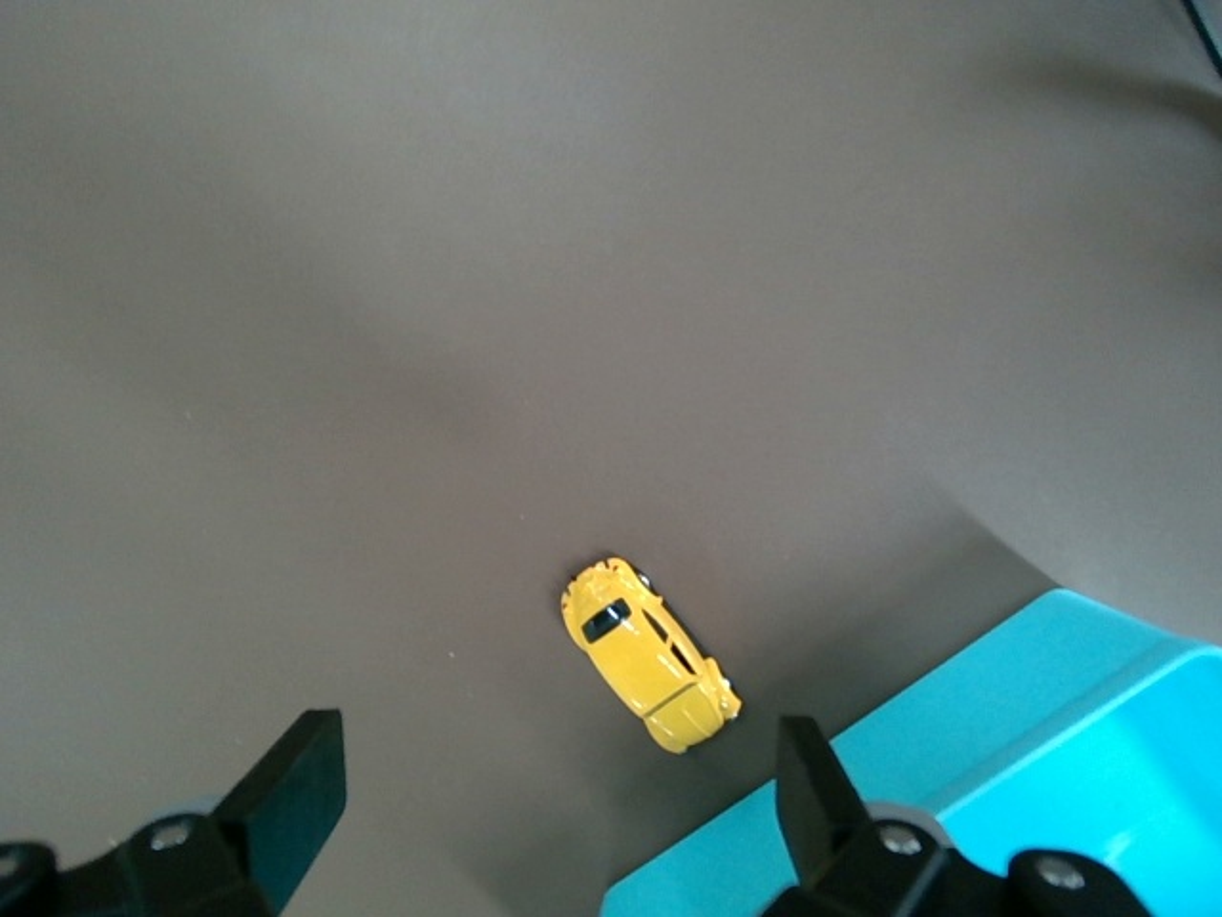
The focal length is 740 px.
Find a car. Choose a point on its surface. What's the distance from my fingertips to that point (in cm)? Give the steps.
Where the fingertips would meet: at (566, 730), depth ≈ 16.4 cm
Car: at (650, 658), depth ≈ 35.2 cm
Ahead = object depth - fingertip depth = 35.2 - 16.4 = 18.8 cm
Right of the fingertips ≈ 2.7 cm
Down from the fingertips ≈ 3.4 cm
Total distance = sqrt(ahead^2 + right^2 + down^2) = sqrt(18.8^2 + 2.7^2 + 3.4^2) = 19.3 cm
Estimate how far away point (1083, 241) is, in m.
0.339
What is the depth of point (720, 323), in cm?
35.4
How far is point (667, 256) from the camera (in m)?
0.350
